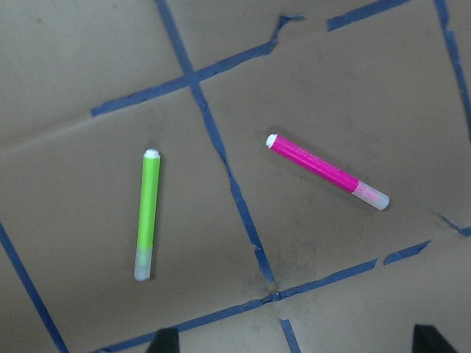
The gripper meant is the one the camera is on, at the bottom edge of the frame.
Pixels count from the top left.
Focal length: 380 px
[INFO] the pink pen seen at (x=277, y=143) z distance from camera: 36 cm
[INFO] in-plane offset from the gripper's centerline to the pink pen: Left by 0 cm, up by 9 cm
